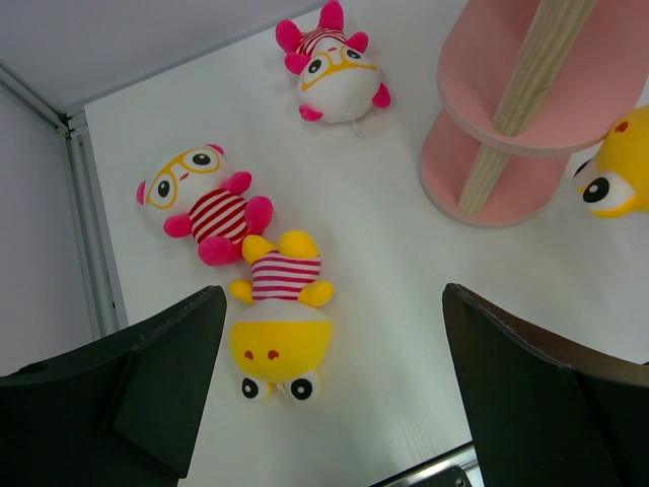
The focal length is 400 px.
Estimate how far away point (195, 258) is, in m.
0.553
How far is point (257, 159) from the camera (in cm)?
59.5
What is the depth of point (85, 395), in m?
0.067
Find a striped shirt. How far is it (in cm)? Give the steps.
Location: (280, 276)
Edge pixels: (253, 276), (320, 274)
Apparent size = √((320 − 253)² + (276 − 274)²) = 67 px
Actual size ≈ 8.0 cm
Distance from the camera = focal length × actual size / apparent size = 400 × 8.0 / 67 = 47.8 cm
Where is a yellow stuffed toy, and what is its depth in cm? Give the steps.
Location: (280, 339)
Edge pixels: (280, 389), (283, 234)
Apparent size = √((283 − 280)² + (389 − 234)²) = 155 px
Actual size ≈ 17.5 cm
Distance from the camera = focal length × actual size / apparent size = 400 × 17.5 / 155 = 45.2 cm
